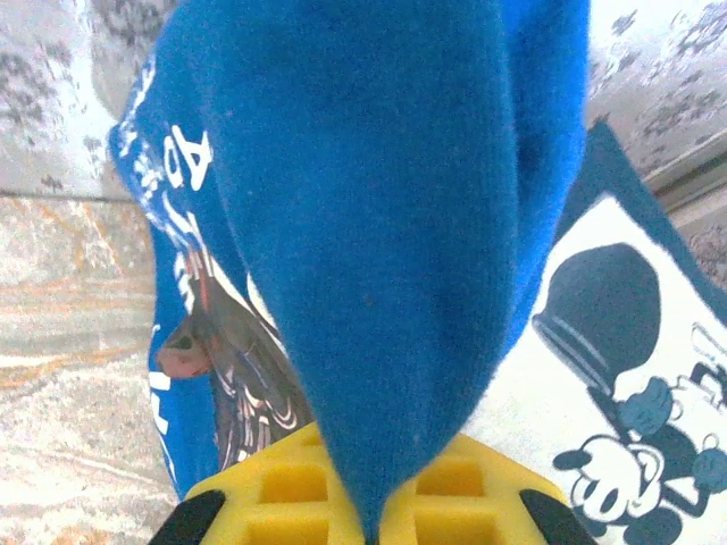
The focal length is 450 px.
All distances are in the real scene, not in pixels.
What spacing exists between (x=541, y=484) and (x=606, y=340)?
165 millimetres

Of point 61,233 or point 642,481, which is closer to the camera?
point 642,481

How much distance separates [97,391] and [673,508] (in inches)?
12.21

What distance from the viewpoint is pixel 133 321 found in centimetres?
28.4

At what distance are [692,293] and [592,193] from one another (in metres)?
0.075

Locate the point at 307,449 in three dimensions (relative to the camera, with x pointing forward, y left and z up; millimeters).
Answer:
(77, 10, -31)

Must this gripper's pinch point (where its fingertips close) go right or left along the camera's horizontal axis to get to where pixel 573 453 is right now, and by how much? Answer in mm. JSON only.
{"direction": "right", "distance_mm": 90}

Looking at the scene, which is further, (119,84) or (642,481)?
(119,84)

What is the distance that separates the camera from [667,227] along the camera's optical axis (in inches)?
9.86

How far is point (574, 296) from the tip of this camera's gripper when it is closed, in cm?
15.3

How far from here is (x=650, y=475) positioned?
0.198 m

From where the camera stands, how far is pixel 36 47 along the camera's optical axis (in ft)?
0.635

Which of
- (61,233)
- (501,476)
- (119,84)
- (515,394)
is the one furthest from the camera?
(61,233)

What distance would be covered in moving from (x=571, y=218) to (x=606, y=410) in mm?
93

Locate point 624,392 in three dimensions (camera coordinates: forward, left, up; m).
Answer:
(0.201, -0.118, -0.054)

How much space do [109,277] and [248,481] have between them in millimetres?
269

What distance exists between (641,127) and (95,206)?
0.391 meters

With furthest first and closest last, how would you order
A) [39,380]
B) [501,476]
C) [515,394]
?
[39,380] → [515,394] → [501,476]

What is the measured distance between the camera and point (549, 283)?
20.9 centimetres

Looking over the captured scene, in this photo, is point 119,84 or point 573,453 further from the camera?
point 119,84

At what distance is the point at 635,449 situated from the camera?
196 millimetres

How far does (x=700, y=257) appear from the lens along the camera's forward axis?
39.0 centimetres

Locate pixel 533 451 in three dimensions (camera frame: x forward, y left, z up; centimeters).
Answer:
(19.6, -7.5, -7.9)

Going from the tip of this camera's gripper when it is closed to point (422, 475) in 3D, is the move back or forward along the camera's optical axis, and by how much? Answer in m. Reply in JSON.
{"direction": "back", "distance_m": 0.023}

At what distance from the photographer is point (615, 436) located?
0.641ft

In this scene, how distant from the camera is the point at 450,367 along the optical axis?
6.8cm

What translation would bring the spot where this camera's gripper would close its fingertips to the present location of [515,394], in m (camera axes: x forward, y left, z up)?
(0.099, -0.064, -0.017)
